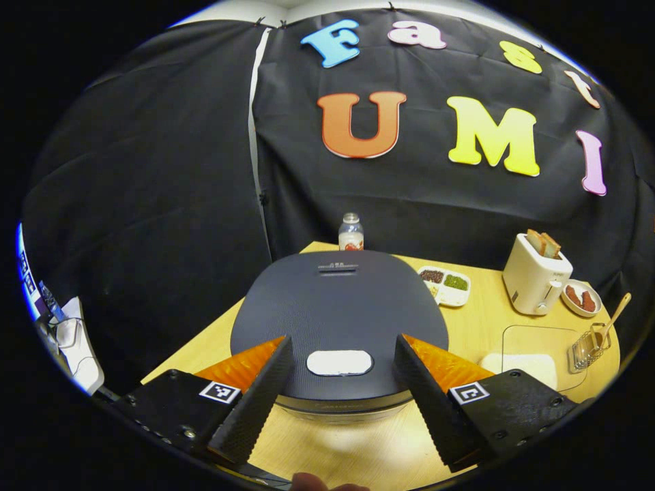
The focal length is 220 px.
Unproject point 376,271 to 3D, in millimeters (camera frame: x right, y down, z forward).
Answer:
(58, 36, 252)

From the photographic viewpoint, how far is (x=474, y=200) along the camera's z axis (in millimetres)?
568

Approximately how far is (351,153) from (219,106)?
0.564 metres

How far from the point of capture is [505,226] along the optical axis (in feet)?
1.770

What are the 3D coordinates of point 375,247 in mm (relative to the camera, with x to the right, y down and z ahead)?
(172, 10, 766)

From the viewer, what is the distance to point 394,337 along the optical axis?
0.515 ft

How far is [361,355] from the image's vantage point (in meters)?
0.143

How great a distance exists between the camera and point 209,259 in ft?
2.484

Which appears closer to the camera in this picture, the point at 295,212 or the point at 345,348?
the point at 345,348

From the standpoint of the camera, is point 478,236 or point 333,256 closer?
point 333,256

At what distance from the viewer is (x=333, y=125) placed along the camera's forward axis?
0.673 metres

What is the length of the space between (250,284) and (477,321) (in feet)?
2.929

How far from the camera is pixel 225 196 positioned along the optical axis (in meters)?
0.754

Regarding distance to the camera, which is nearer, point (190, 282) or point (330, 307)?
point (330, 307)

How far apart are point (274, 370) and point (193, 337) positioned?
0.902 m

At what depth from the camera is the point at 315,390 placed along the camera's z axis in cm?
11.8

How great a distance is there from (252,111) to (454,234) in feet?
3.174
